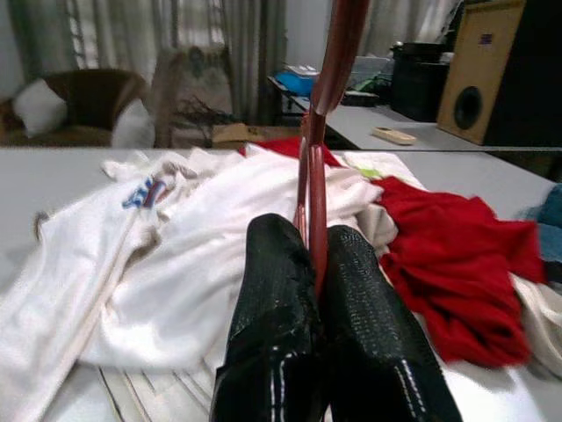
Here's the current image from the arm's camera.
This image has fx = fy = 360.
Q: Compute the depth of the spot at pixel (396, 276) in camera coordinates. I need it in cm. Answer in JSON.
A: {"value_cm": 34.3}
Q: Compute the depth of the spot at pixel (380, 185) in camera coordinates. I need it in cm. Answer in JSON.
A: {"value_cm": 48.7}
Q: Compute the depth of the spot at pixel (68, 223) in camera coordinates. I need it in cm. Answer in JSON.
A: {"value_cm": 34.1}
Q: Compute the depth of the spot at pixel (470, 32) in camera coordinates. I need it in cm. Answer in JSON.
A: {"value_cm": 90.9}
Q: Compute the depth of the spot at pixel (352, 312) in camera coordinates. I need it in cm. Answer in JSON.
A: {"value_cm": 6.3}
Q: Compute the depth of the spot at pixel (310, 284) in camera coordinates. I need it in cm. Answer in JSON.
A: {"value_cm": 6.7}
